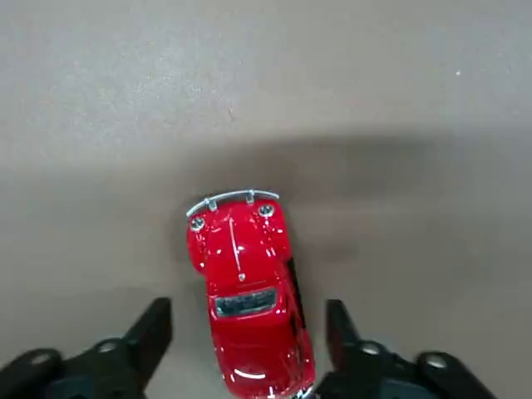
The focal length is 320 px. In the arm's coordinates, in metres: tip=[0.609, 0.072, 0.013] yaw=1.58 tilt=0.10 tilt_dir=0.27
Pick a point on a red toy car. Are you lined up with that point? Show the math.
Red toy car: at (249, 307)
Spot straight below the gripper: (250, 308)
Gap right in the image ~ 0.001 m
Gap up in the image ~ 0.014 m
Image right, in the arm's axes = (cos(yaw), sin(yaw)) = (cos(1.58), sin(1.58)) = (-0.009, 1.000)
Image up, in the arm's axes = (-sin(yaw), cos(yaw)) = (-1.000, -0.009)
Move = gap right * image right + gap up * image up = 0.001 * (-0.009, 1.000) + 0.014 * (-1.000, -0.009) = (-0.014, 0.001) m
Target = tip + move = (0.609, 0.072) + (-0.014, 0.001) = (0.595, 0.073) m
Length of the move = sqrt((-0.014)**2 + 0.001**2) = 0.014 m
Lined up (within 0.02 m)? 0.014 < 0.02, so yes
